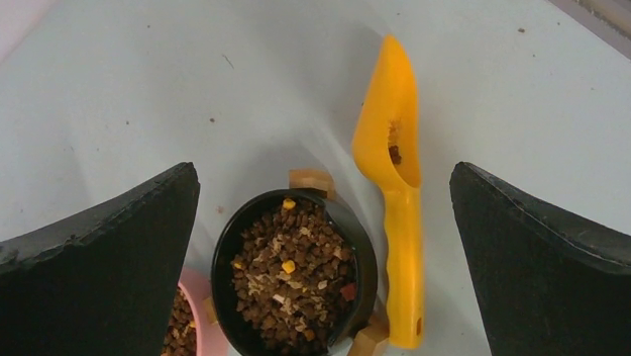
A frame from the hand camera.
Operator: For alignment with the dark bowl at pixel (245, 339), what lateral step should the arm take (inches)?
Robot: Left 2.4 inches.
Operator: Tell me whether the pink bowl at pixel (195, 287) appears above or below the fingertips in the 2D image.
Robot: Below.
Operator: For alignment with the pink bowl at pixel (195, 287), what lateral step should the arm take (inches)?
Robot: Left 4.2 inches.
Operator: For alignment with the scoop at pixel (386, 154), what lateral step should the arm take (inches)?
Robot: Right 1.7 inches.
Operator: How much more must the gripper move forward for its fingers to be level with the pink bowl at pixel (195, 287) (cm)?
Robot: ~4.0 centimeters.
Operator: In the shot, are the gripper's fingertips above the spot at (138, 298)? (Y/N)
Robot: Y.
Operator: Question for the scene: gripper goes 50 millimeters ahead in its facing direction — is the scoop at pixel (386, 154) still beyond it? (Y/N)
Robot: Y.
